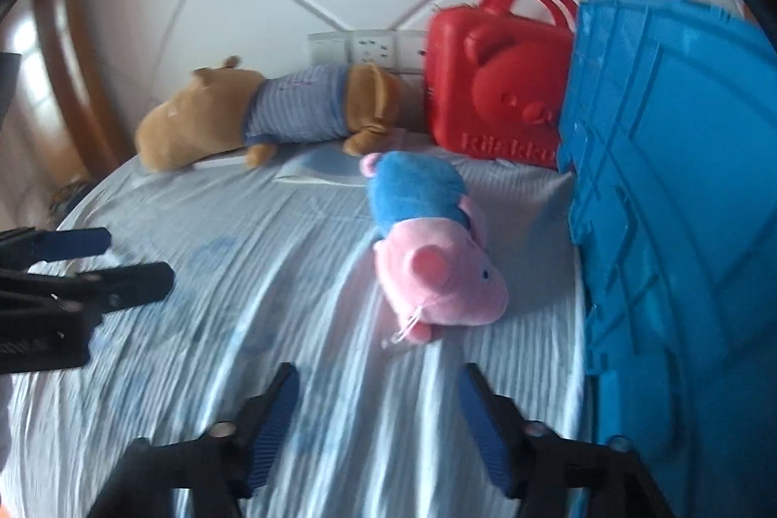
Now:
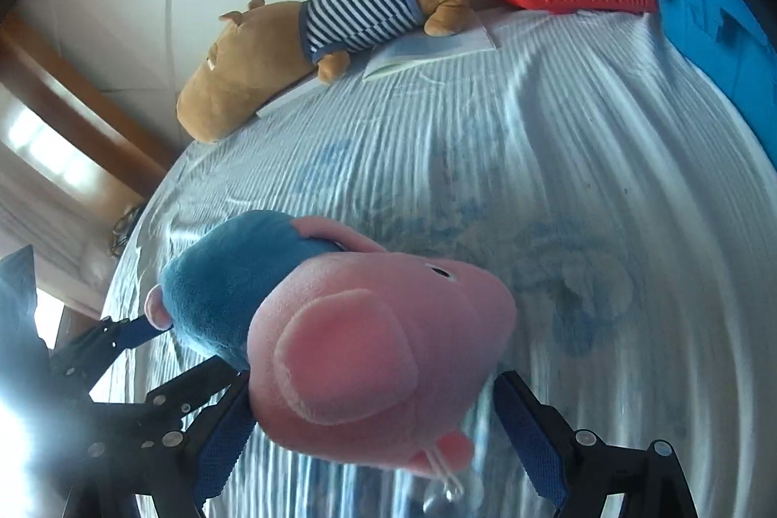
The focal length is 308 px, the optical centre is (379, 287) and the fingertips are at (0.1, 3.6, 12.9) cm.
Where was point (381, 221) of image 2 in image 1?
[223, 323]
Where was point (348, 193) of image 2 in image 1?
[215, 288]
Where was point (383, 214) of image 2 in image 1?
[227, 318]
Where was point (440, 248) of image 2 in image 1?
[239, 361]
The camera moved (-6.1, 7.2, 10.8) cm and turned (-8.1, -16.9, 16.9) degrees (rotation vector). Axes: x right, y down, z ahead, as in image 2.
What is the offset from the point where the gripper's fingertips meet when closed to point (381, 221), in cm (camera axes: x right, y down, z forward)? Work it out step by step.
Match in image 1: (223, 323)
Lens distortion: too large to triangulate
Estimated depth ~ 21.3 cm
Right of the camera = (x - centre x) * depth / focal length = (381 - 379) * 21.3 / 308 = 0.1 cm
Down from the camera = (y - centre y) * depth / focal length = (221 - 287) * 21.3 / 308 = -4.6 cm
Offset = (right, down, depth) - fingertips = (0.1, -4.6, 21.3) - (0.1, 3.6, 12.9) = (0.0, -8.2, 8.4) cm
Is that point where the fingertips would close? no
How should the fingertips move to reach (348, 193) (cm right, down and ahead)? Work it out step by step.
Match in image 1: (215, 288)
Lens distortion: too large to triangulate
Estimated depth ~ 23.9 cm
Right of the camera ~ -2.5 cm
Down from the camera ~ -7.6 cm
Offset = (right, down, depth) - fingertips = (-2.5, -7.6, 23.9) - (0.1, 3.6, 12.9) = (-2.6, -11.2, 11.0) cm
Is that point where the fingertips would close? no
